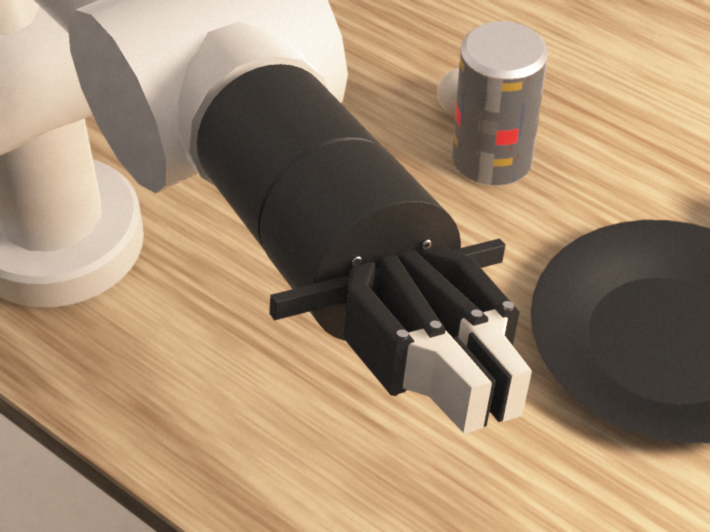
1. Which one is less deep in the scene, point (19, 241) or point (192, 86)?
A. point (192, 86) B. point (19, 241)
A
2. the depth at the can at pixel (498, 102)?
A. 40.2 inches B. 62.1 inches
A
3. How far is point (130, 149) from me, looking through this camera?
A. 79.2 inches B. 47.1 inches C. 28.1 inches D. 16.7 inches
C
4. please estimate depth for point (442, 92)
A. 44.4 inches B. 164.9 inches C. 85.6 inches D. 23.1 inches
A
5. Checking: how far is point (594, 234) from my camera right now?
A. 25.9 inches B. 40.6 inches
B
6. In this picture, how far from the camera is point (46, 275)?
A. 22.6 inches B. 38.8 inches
B
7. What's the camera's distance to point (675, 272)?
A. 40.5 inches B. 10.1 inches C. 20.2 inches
A
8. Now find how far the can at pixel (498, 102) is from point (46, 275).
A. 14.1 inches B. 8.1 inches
A
